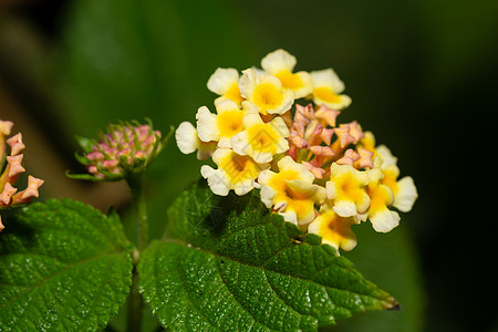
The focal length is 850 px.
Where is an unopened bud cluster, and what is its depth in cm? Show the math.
Location: (121, 151)
Endpoints: (73, 176), (161, 135)
Size in the image = √((161 − 73)² + (176 − 135)²) = 97 px
Physical size ≈ 1.4 cm
Depth = focal length × physical size ÷ size in the image = 850 × 1.4 ÷ 97 = 12.3 cm
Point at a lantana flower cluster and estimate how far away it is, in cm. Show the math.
Location: (296, 149)
Endpoints: (207, 85), (397, 214)
Size in the image = √((397 − 207)² + (214 − 85)²) = 230 px
Physical size ≈ 3.1 cm
Depth = focal length × physical size ÷ size in the image = 850 × 3.1 ÷ 230 = 11.5 cm
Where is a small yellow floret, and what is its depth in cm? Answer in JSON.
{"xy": [291, 192], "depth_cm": 10.9}
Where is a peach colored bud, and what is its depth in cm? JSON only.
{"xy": [29, 190], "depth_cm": 11.1}
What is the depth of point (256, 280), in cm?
11.1
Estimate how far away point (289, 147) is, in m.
0.12
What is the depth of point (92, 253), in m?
0.12
